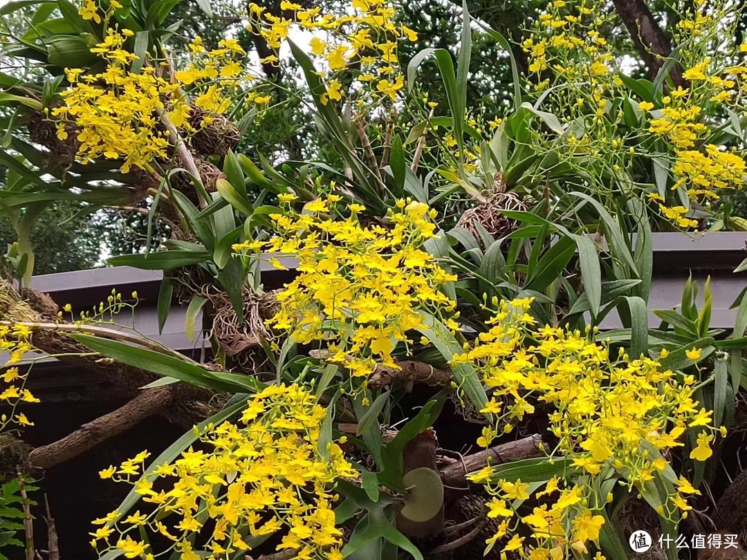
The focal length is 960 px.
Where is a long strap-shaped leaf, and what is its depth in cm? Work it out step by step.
Position in the image: (448, 353)
Endpoints: (422, 311), (484, 407)
Span in pixels = √((484 - 422)² + (407 - 311)²) = 114 px
Physical span ≈ 14.5 cm
Depth = focal length × physical span / span in pixels = 960 × 14.5 / 114 = 122.1 cm
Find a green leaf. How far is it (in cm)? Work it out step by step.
Position in the image: (166, 365)
Endpoints: (70, 337), (254, 390)
Span in pixels = √((254 - 70)² + (390 - 337)²) = 191 px
Physical span ≈ 25.8 cm
Depth = focal length × physical span / span in pixels = 960 × 25.8 / 191 = 129.7 cm
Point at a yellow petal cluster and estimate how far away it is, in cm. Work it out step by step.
Position in the image: (357, 280)
Endpoints: (235, 245), (454, 307)
Span in pixels = √((454 - 235)² + (307 - 245)²) = 228 px
Physical span ≈ 27.0 cm
Depth = focal length × physical span / span in pixels = 960 × 27.0 / 228 = 113.7 cm
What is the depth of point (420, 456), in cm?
138.0
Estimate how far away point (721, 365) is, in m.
1.39
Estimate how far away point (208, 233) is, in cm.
147.8
